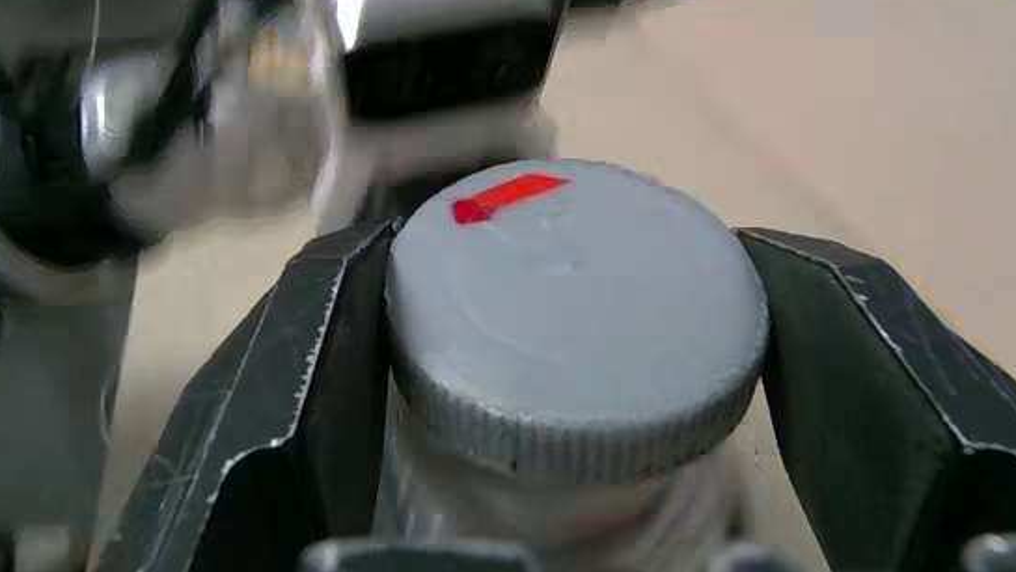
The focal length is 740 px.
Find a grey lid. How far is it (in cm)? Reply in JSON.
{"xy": [580, 334], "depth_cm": 8.3}
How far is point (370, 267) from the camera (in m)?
0.088
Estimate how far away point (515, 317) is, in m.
0.084
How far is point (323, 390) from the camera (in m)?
0.065
